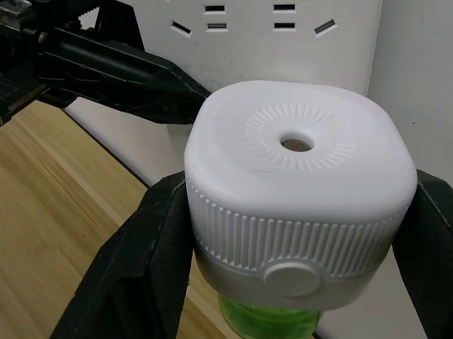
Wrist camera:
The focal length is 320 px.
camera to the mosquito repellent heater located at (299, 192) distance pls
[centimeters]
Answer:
The mosquito repellent heater located at (299, 192) has a depth from the camera of 6.7 cm.
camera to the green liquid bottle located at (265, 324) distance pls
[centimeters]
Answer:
The green liquid bottle located at (265, 324) has a depth from the camera of 10.2 cm.
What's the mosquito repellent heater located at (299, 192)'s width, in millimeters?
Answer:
The mosquito repellent heater located at (299, 192) is roughly 50 mm across.
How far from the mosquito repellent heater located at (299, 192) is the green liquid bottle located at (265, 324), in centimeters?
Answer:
From the green liquid bottle located at (265, 324) to the mosquito repellent heater located at (299, 192) it is 6.0 cm.
